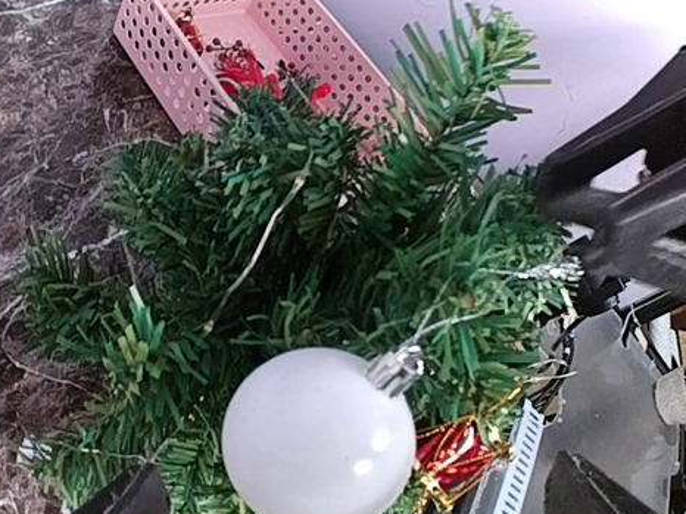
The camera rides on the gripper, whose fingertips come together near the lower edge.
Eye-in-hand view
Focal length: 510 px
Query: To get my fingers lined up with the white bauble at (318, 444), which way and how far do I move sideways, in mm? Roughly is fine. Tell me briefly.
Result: About 9 millimetres left.
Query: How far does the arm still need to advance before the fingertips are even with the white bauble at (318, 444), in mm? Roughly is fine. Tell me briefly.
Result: That'd be 14 millimetres.
